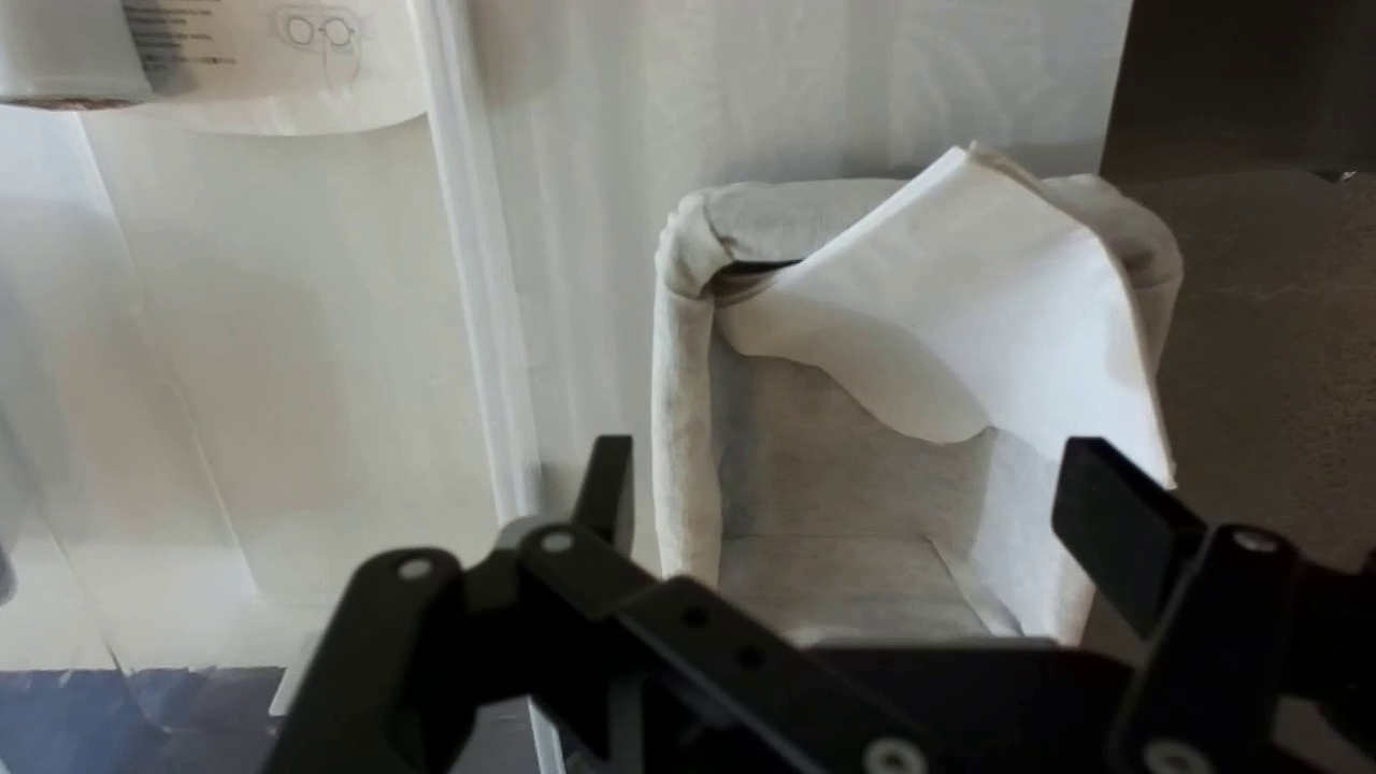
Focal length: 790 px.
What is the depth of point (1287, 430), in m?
1.352
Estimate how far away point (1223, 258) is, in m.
1.208
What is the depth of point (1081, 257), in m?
0.222
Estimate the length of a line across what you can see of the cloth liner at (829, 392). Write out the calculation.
Physical span: about 14.9 cm
Endpoints: (653, 392), (1153, 394)
Apparent span = sqrt((1153 - 653)^2 + (394 - 392)^2) = 500 px
